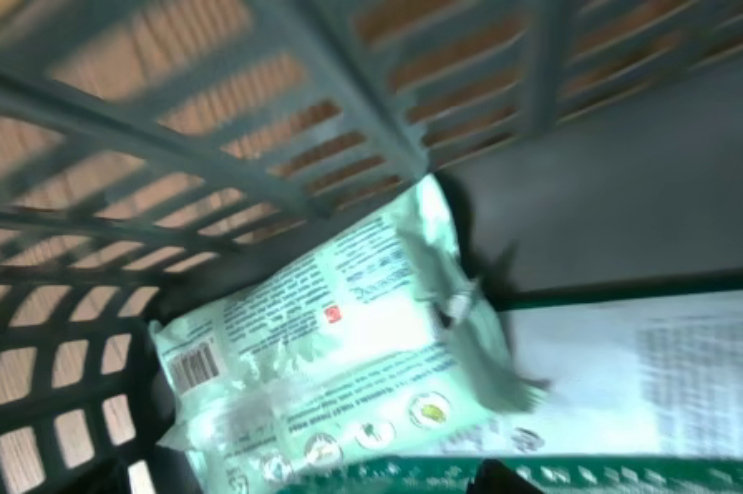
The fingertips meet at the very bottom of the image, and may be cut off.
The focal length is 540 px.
Query: Which way is the barcode from the fingertips, left or right, and how far? No need to be exact.
Result: Left 3 centimeters.
Query: Can you tell how far the barcode is from the camera? No need to be exact.
Result: Around 19 centimeters.
